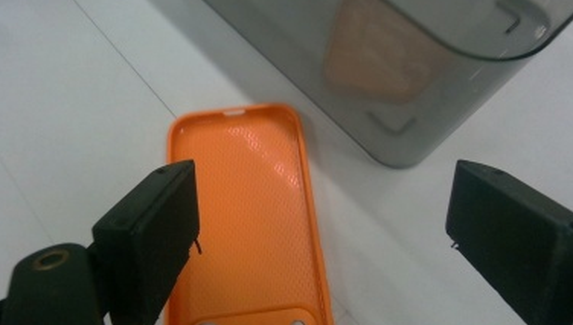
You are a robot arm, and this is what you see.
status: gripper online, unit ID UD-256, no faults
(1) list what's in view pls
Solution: An orange tray, a grey see-through bin with something orange showing through it, a pale surface and the dark gripper fingers.
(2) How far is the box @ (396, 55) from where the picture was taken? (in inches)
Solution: 4.3 inches
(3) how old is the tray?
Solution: Can't tell from a photo.
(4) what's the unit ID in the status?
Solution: UD-256
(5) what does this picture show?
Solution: A wrist-camera view of a pale surface with a shallow orange tray lying between two dark gripper fingers and a translucent grey container near the top right.
